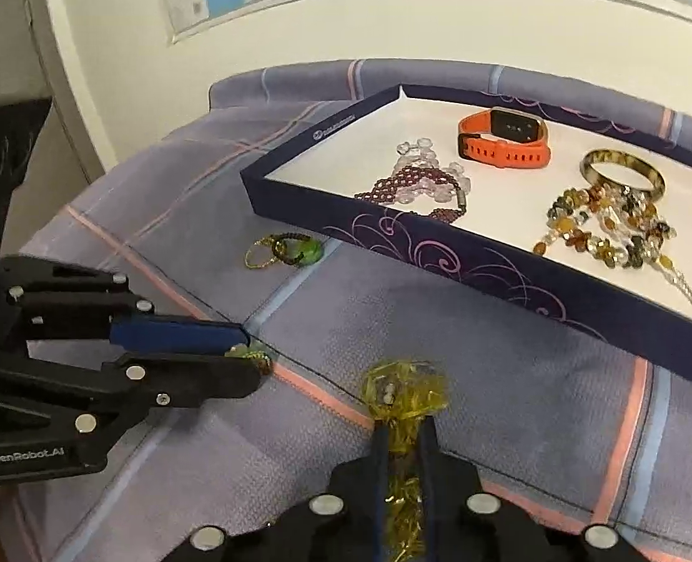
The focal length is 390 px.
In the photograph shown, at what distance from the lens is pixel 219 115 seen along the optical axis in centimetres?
47.8

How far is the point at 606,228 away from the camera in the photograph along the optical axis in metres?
0.168

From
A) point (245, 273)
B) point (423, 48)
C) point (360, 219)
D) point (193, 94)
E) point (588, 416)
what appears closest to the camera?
point (588, 416)

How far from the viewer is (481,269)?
153mm

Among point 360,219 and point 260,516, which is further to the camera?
point 360,219

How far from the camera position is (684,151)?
0.183 m

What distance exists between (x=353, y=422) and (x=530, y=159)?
0.200m

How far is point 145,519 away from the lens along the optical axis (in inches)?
4.49

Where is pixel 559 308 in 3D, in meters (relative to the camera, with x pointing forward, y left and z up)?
(0.136, -0.085, -0.009)

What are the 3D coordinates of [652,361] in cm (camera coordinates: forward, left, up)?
(11.4, -12.2, -2.8)

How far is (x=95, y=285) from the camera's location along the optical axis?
0.487ft

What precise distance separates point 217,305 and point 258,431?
3.17 inches

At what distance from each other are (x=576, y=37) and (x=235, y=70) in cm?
51.2

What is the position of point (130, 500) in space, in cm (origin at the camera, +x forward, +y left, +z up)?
(12.1, 9.3, -8.4)

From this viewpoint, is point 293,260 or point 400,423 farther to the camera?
point 293,260

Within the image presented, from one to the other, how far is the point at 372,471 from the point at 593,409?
0.280ft

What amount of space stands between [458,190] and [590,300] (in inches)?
4.29

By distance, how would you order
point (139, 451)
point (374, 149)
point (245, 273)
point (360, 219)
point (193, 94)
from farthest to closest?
1. point (193, 94)
2. point (374, 149)
3. point (245, 273)
4. point (360, 219)
5. point (139, 451)

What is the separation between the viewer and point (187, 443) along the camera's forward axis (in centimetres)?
13.7

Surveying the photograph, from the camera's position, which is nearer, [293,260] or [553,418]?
[553,418]

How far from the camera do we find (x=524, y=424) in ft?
0.375

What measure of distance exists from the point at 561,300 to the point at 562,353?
0.021 m

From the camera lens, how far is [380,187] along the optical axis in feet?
0.730
